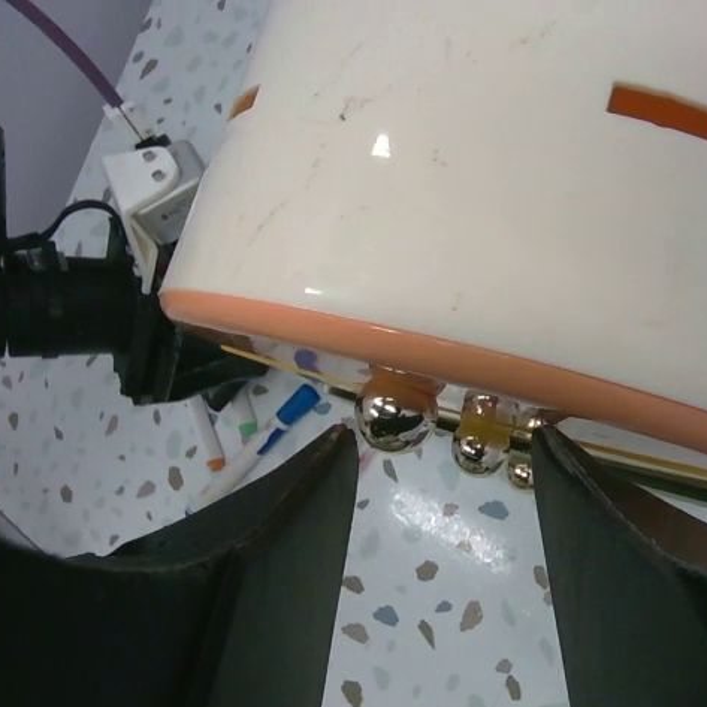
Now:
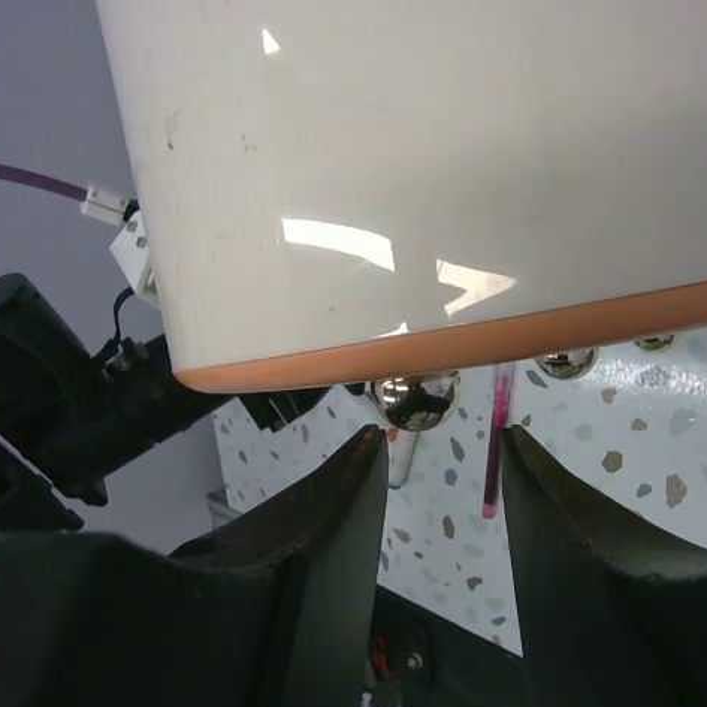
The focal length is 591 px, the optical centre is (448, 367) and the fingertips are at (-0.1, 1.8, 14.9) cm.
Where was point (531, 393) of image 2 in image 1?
[378, 481]
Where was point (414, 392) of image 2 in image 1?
[398, 417]
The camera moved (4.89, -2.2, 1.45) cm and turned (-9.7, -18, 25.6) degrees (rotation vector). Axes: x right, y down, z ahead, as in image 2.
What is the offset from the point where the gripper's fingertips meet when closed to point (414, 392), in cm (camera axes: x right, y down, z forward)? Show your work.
Match in image 1: (398, 417)
Lens distortion: small
With the camera's turn undone = (398, 417) rotated by (9.7, 18, -25.6) degrees = (585, 294)
Parallax in x = 585 - 414 = 171 px
Pixels from centre = 585 - 448 = 137 px
Depth = (focal length * move right - pixels from centre * move ahead) / parallax = (591 * 4.89 - 137 * 1.45) / 171 = (2889.99 - 198.65) / 171 = 2691.34 / 171 = 15.7 cm
Right of the camera = (x - centre x) * depth / focal length = (414 - 448) * 15.7 / 591 = -0.9 cm
Down from the camera = (y - centre y) * depth / focal length = (392 - 367) * 15.7 / 591 = 0.7 cm
From the fingertips = (right, down, depth) - fingertips = (-0.9, 0.7, 15.7) - (-0.1, 1.8, 14.9) = (-0.8, -1.1, 0.8) cm
Would closing now pinch that exact spot? maybe
